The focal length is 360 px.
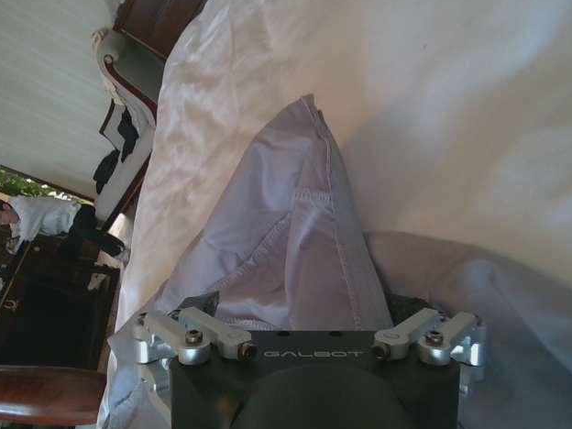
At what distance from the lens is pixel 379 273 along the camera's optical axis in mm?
233

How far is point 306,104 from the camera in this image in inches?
10.25

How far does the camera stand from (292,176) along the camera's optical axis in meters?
0.260

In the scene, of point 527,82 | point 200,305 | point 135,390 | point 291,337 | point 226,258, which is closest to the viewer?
point 291,337

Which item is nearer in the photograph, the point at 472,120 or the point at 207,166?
the point at 472,120

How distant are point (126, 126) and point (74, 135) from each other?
87.5 centimetres

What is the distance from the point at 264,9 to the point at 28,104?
3587 mm

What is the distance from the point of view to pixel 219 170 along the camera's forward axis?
481mm

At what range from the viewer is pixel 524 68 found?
0.208 m

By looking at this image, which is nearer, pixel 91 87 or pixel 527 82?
pixel 527 82

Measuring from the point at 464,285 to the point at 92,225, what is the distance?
11.993ft

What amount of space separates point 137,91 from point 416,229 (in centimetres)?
278.9

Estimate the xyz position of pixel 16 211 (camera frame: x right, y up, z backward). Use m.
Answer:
(-2.302, 0.027, -3.015)

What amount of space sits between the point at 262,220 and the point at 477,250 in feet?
0.491

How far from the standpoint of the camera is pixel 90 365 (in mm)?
2923

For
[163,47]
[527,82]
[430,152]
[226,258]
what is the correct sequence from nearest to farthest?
[527,82] → [430,152] → [226,258] → [163,47]

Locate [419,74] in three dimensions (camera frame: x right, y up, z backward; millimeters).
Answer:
(102, 107, -273)

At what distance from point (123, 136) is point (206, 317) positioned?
3.411 m

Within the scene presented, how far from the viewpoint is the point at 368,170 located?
28.1 cm

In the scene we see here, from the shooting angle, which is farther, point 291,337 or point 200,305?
point 200,305

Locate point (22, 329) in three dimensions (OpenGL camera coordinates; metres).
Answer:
(-2.038, -0.892, -2.729)

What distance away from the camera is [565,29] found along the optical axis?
197 mm

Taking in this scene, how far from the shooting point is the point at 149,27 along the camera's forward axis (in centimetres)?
253.2
